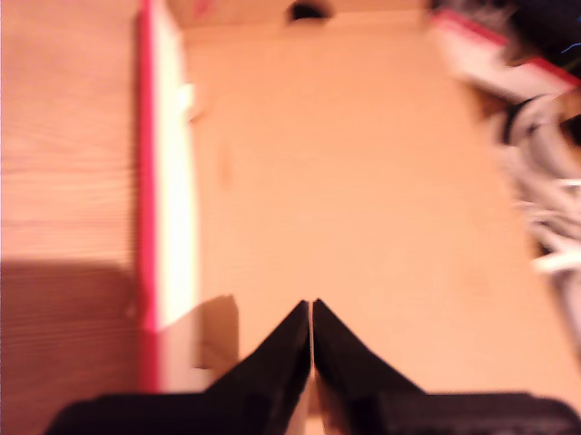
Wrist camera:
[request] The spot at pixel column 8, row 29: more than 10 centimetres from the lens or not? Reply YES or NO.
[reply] YES.
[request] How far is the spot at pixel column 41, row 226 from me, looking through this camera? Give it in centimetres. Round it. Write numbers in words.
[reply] Twenty-three centimetres.
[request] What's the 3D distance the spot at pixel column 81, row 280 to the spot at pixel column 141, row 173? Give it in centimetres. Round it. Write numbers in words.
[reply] Eight centimetres.
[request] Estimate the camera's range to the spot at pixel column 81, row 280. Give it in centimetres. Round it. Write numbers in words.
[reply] Twenty-three centimetres.
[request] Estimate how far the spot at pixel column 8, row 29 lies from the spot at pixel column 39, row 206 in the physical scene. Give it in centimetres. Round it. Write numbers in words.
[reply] Thirteen centimetres.
